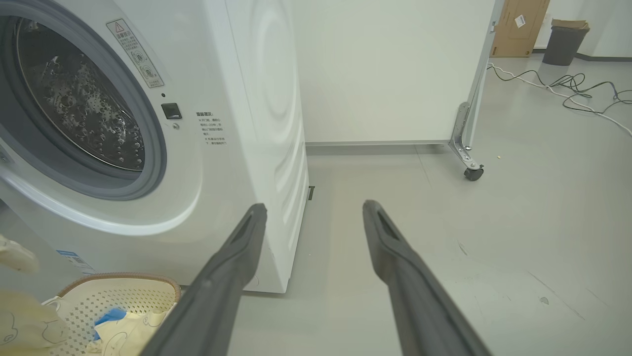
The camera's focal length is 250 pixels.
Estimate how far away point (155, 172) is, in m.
0.401
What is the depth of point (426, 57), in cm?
81.3
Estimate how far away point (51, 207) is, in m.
0.474
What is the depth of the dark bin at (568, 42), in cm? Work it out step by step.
Real size ≈ 24.1 cm
Endpoints: (549, 38), (580, 45)
Size in pixels = √((580 − 549)² + (45 − 38)²) = 32 px
Distance = focal length × real size / size in pixels = 250 × 24.1 / 32 = 188.3 cm
